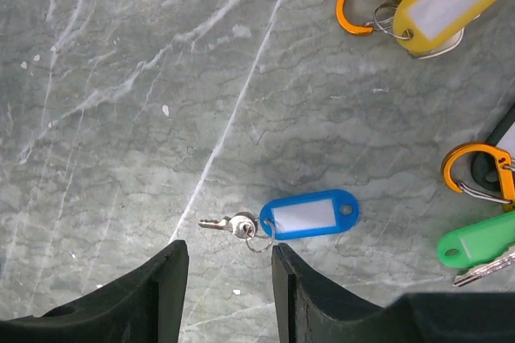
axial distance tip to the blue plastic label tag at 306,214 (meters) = 0.022
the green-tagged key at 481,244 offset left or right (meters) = 0.106 right
